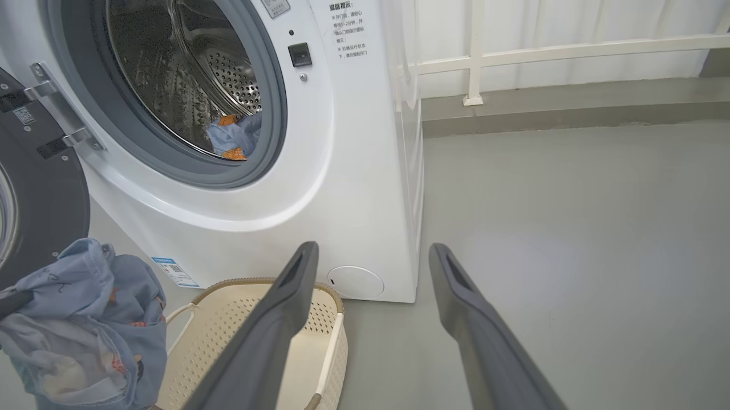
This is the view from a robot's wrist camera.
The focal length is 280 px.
How far is point <189, 110> from me, looking through this camera? [centimeters] Roughly is fine. Return JSON. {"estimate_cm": 57}
Out of the door hinge at <67, 109> and the basket at <227, 319>, which is closer in? Return JSON. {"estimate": "door hinge"}
distance camera point <668, 263>
[centimeters] Roughly is fine. Return JSON. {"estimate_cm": 49}
Find the depth of point <145, 155>. [centimeters] Roughly is fine. Return JSON. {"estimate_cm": 41}
i need the depth for point <447, 343>
[centimeters] Roughly is fine. Return JSON. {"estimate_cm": 45}
Compute the depth of point <510, 28> in camera coordinates. [centimeters] Roughly is fine. Return JSON. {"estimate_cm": 87}
please estimate depth for point <629, 237>
[centimeters] Roughly is fine. Return JSON. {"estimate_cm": 55}
